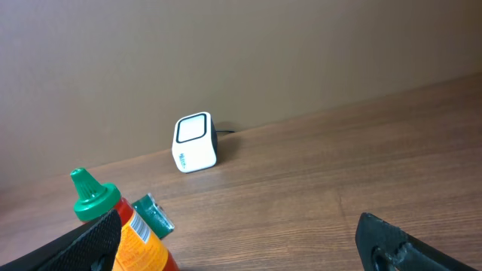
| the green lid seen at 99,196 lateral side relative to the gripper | Left |
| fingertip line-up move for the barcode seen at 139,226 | 103mm to the left, 119mm down |
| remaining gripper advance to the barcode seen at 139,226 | 116mm |
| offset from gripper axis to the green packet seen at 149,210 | 162mm to the left, 233mm down |
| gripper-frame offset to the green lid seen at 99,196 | 126mm to the left, 70mm down, 103mm forward |
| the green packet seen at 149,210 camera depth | 436mm |
